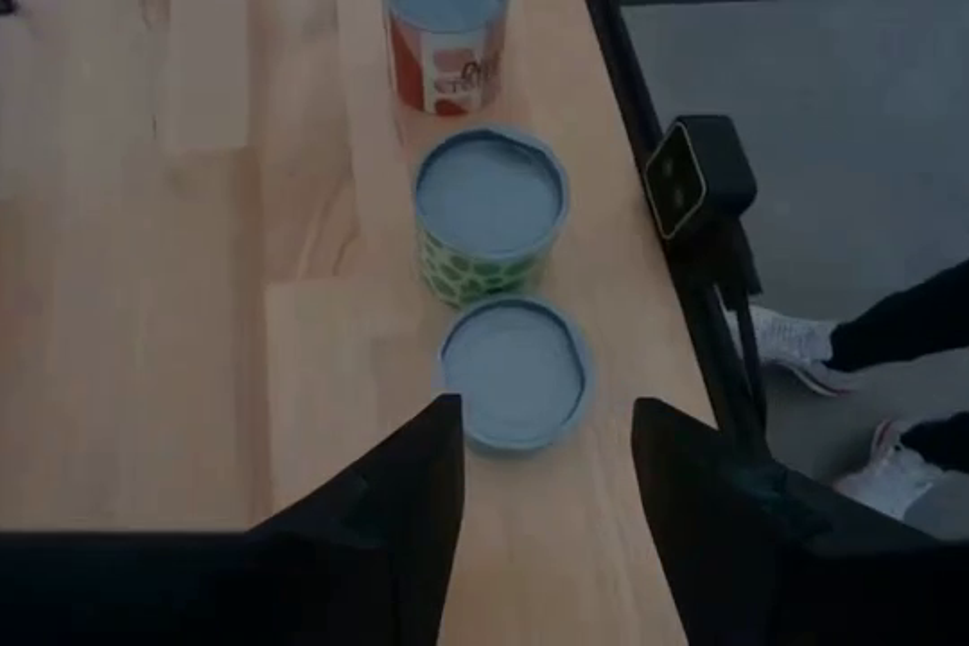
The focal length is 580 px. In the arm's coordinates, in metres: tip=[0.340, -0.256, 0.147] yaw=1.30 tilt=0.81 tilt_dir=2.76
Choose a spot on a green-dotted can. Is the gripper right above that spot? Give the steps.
Green-dotted can: at (492, 194)
Going straight down, the gripper lands at: (493, 529)
Offset right in the picture ≈ -0.007 m
Offset up in the picture ≈ 0.124 m
Picture right, in the arm's axes = (cos(yaw), sin(yaw)) = (cos(1.30), sin(1.30)) = (0.267, 0.964)
Picture up, in the arm's axes = (-sin(yaw), cos(yaw)) = (-0.964, 0.267)
Move = offset right × picture right + offset up × picture up = -0.007 × (0.267, 0.964) + 0.124 × (-0.964, 0.267) = (-0.121, 0.026) m
Goal = tip + move = (0.340, -0.256) + (-0.121, 0.026) = (0.219, -0.230) m
Length of the move = √((-0.121)² + 0.026²) = 0.124 m
Lined up (within 0.02 m)? 0.124 ≥ 0.02, so no
